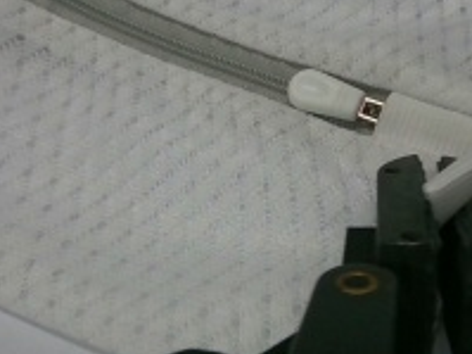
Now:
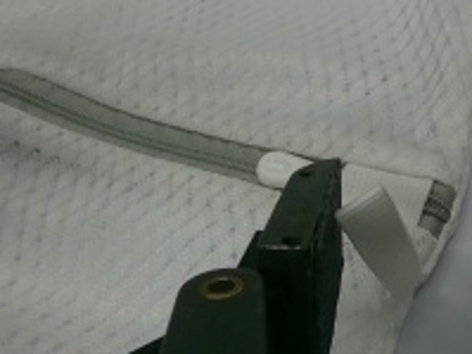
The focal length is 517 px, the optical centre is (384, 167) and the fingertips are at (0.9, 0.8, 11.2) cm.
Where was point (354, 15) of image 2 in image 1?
out of view
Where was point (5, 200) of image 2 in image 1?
out of view
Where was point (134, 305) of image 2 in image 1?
[148, 228]
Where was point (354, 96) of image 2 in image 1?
[404, 12]
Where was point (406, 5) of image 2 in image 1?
out of view
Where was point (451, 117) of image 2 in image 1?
out of view
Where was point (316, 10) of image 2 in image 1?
out of view
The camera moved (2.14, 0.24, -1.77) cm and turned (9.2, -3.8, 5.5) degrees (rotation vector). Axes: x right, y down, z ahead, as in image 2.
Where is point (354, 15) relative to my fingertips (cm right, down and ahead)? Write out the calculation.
Same point in image 1: out of view, so can't triangulate
Estimated depth ≈ 18.6 cm
Right of the camera = (x - centre x) * depth / focal length = (354 - 384) * 18.6 / 517 = -1.1 cm
Down from the camera = (y - centre y) * depth / focal length = (15 - 167) * 18.6 / 517 = -5.5 cm
From the fingertips = (right, down, depth) - fingertips = (-1.1, -5.5, 18.6) - (0.9, 0.8, 11.2) = (-2.0, -6.3, 7.4) cm
Would the fingertips close on that exact spot? no
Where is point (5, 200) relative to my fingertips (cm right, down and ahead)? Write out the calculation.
Same point in image 1: out of view, so can't triangulate
Estimated depth ≈ 15.5 cm
Right of the camera = (x - centre x) * depth / focal length = (5 - 384) * 15.5 / 517 = -11.4 cm
Down from the camera = (y - centre y) * depth / focal length = (200 - 167) * 15.5 / 517 = 1.0 cm
From the fingertips = (right, down, depth) - fingertips = (-11.4, 1.0, 15.5) - (0.9, 0.8, 11.2) = (-12.3, 0.2, 4.3) cm
Would the fingertips close on that exact spot? no
